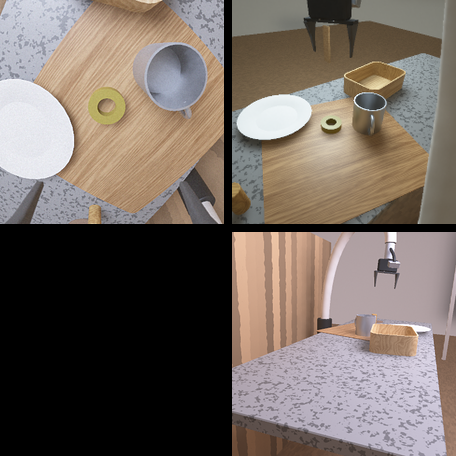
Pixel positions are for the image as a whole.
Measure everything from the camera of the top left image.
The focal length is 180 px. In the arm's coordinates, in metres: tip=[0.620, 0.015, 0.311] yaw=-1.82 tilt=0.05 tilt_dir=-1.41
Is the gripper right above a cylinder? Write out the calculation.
Cylinder: pixel (94, 214)
Spot straight below the gripper: (105, 97)
Error right in the image ≈ -0.031 m
Error up in the image ≈ -0.278 m
Image right, in the arm's axes = (cos(yaw), sin(yaw)) = (cos(-1.82), sin(-1.82)) = (-0.247, -0.969)
Image up, in the arm's axes = (-sin(yaw), cos(yaw)) = (0.969, -0.247)
Move = error right · image right + error up · image up = -0.031 · (-0.247, -0.969) + (-0.278) · (0.969, -0.247) = (-0.262, 0.099) m
New position = tip + move = (0.620, 0.015) + (-0.262, 0.099) = (0.358, 0.114) m
Distance to move = √((-0.262)² + 0.099²) = 0.280 m
Lined up (within 0.02 m)? 0.280 ≥ 0.02, so no
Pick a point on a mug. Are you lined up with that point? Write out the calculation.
Mug: pixel (171, 75)
Spot straight below the gripper: (105, 97)
Error right in the image ≈ 0.117 m
Error up in the image ≈ 0.039 m
Image right, in the arm's axes = (cos(yaw), sin(yaw)) = (cos(-1.82), sin(-1.82)) = (-0.247, -0.969)
Image up, in the arm's axes = (-sin(yaw), cos(yaw)) = (0.969, -0.247)
Move = error right · image right + error up · image up = 0.117 · (-0.247, -0.969) + 0.039 · (0.969, -0.247) = (0.009, -0.123) m
New position = tip + move = (0.620, 0.015) + (0.009, -0.123) = (0.629, -0.108) m
Distance to move = √(0.009² + (-0.123)²) = 0.123 m
Lined up (within 0.02 m)? 0.123 ≥ 0.02, so no
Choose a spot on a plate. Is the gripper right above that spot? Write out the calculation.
Plate: pixel (24, 129)
Spot straight below the gripper: (105, 97)
Error right in the image ≈ -0.162 m
Error up in the image ≈ -0.059 m
Image right, in the arm's axes = (cos(yaw), sin(yaw)) = (cos(-1.82), sin(-1.82)) = (-0.247, -0.969)
Image up, in the arm's axes = (-sin(yaw), cos(yaw)) = (0.969, -0.247)
Move = error right · image right + error up · image up = -0.162 · (-0.247, -0.969) + (-0.059) · (0.969, -0.247) = (-0.017, 0.172) m
New position = tip + move = (0.620, 0.015) + (-0.017, 0.172) = (0.603, 0.187) m
Distance to move = √((-0.017)² + 0.172²) = 0.173 m
Lined up (within 0.02 m)? 0.173 ≥ 0.02, so no
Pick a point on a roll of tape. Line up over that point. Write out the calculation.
Roll of tape: pixel (109, 115)
Spot straight below the gripper: (105, 97)
Error right in the image ≈ 0.006 m
Error up in the image ≈ -0.028 m
Image right, in the arm's axes = (cos(yaw), sin(yaw)) = (cos(-1.82), sin(-1.82)) = (-0.247, -0.969)
Image up, in the arm's axes = (-sin(yaw), cos(yaw)) = (0.969, -0.247)
Move = error right · image right + error up · image up = 0.006 · (-0.247, -0.969) + (-0.028) · (0.969, -0.247) = (-0.029, 0.001) m
New position = tip + move = (0.620, 0.015) + (-0.029, 0.001) = (0.591, 0.016) m
Distance to move = √((-0.029)² + 0.001²) = 0.029 m
Lined up to begin with (within 0.02 m)? 0.029 ≥ 0.02, so no
